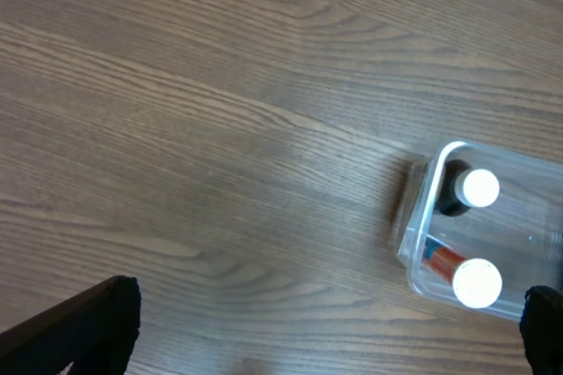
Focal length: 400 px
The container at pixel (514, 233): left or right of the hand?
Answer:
Right.
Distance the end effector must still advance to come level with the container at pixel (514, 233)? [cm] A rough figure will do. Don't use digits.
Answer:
Twenty-eight centimetres.
